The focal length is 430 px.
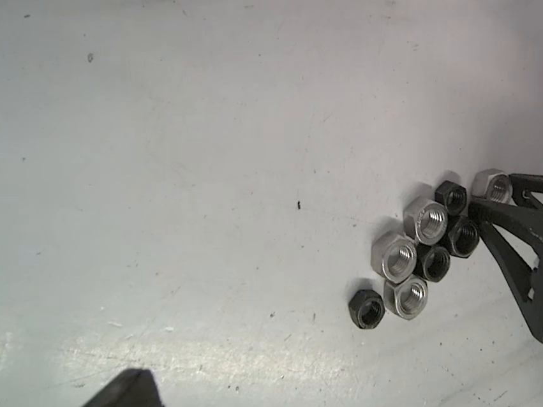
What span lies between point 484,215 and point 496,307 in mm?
83

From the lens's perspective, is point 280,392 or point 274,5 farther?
point 280,392

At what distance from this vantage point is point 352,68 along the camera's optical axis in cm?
21.6

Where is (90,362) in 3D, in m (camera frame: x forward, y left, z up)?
(0.210, 0.073, -0.061)

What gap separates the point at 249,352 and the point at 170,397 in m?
0.04

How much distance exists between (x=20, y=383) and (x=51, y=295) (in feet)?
0.11

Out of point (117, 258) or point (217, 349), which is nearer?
point (117, 258)

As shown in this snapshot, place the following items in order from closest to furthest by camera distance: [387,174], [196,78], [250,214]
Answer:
[196,78], [250,214], [387,174]

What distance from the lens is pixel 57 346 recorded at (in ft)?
0.67

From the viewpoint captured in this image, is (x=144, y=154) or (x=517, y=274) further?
(x=517, y=274)

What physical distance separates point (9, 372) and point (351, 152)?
0.17m

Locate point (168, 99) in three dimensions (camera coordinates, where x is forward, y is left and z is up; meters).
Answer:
(0.193, 0.043, 0.043)

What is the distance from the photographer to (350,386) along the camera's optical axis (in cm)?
26.1

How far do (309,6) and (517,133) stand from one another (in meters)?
0.17

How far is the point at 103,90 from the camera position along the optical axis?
0.604 feet

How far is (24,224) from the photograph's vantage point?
18.8 centimetres

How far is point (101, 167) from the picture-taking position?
0.19 metres

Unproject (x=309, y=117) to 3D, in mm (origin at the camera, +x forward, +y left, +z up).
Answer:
(215, -21, 41)

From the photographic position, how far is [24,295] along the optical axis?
0.20 metres

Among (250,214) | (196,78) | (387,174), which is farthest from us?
(387,174)

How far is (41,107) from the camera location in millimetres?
179

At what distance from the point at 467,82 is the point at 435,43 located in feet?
0.11

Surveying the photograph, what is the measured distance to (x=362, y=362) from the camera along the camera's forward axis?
260 mm
